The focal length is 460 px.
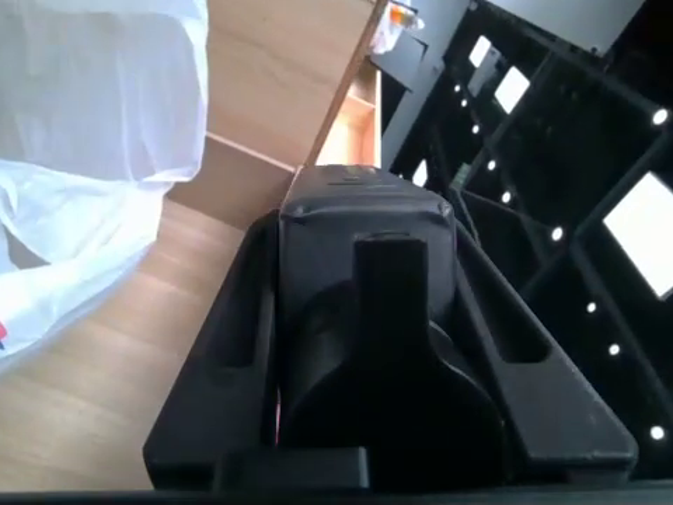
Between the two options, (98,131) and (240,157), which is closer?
(98,131)

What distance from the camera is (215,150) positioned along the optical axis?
687mm

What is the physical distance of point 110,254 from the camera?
31.6 centimetres

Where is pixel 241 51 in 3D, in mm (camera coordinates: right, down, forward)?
(-135, -286, 640)

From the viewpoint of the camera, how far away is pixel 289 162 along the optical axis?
71.2 cm

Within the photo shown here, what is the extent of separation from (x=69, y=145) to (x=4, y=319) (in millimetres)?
170

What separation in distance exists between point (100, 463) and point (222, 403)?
453mm

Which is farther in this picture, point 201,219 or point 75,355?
point 201,219

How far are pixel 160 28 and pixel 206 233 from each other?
0.444m

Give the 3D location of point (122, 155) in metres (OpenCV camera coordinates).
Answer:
(-0.181, -0.082, 0.375)

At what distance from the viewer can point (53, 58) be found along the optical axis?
0.318 metres

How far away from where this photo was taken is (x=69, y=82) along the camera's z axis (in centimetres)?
33.5

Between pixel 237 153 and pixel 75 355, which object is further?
pixel 237 153

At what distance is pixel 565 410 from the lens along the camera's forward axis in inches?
2.80

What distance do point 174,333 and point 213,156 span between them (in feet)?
0.909

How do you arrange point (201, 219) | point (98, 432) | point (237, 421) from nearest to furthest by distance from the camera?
point (237, 421) → point (98, 432) → point (201, 219)

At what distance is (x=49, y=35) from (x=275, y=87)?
0.390 meters

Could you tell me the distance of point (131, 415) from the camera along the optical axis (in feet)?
1.556

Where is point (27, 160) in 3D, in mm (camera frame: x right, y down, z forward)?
(-245, -73, 346)

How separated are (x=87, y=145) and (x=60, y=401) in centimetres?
27.3

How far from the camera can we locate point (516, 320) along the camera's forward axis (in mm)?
89

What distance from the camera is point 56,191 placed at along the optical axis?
34.8 centimetres

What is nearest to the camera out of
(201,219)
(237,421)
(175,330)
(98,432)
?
(237,421)
